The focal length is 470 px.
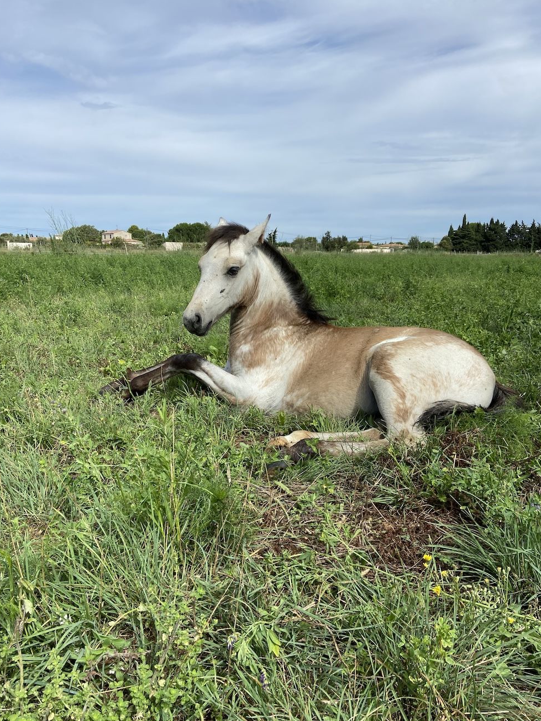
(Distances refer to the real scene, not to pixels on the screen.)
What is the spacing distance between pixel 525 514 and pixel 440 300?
21.4 feet

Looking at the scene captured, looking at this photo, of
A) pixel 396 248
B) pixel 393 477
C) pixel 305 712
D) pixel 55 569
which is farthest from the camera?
pixel 396 248

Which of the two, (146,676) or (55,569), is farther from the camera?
(55,569)

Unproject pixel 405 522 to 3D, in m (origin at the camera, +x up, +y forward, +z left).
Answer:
(-0.94, 2.74, -0.78)

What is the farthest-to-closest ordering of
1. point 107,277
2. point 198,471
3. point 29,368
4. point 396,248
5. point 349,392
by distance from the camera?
point 396,248
point 107,277
point 29,368
point 349,392
point 198,471

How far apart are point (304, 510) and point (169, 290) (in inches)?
355

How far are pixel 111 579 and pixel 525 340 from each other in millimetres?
5321

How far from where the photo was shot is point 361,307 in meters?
8.82

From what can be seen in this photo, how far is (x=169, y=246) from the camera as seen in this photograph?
30.0 m

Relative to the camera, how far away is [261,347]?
447cm

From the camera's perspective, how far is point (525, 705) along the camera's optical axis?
168cm

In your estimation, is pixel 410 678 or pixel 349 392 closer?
pixel 410 678

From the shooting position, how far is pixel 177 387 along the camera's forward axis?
4.62 metres

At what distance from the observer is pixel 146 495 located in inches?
91.2

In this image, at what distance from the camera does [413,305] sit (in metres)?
8.50

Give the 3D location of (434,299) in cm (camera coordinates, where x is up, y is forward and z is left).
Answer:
(110, 851, -294)

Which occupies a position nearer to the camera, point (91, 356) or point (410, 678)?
point (410, 678)

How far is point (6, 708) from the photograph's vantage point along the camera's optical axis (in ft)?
5.26

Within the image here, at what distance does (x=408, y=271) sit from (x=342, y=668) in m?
17.0

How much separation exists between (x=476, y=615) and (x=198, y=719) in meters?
1.18

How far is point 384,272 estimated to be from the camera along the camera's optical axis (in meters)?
15.7

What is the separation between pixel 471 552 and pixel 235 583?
49.1 inches

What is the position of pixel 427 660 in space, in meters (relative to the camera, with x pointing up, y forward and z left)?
(-1.03, 1.63, -0.54)
